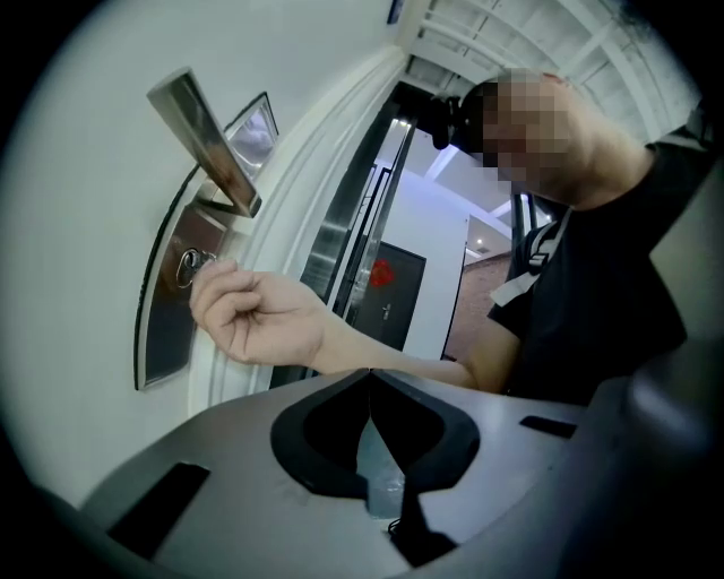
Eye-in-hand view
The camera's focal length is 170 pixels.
The spot at pixel 316,181 nearer to the lens than the spot at pixel 429,297?
Yes.
The spot at pixel 421,296 nearer to the lens than the spot at pixel 306,165?
No.
The spot at pixel 285,172 nearer to the lens than the spot at pixel 441,299?
Yes.
I want to know how far the spot at pixel 372,334 is from the camera. In m, please. Digits only.
3.18
Q: distance between the spot at pixel 441,299 and the spot at pixel 421,296 in m? Digits only.
0.53
Distance, the spot at pixel 306,165 to the spot at pixel 316,181 in m? Digits only.
0.05
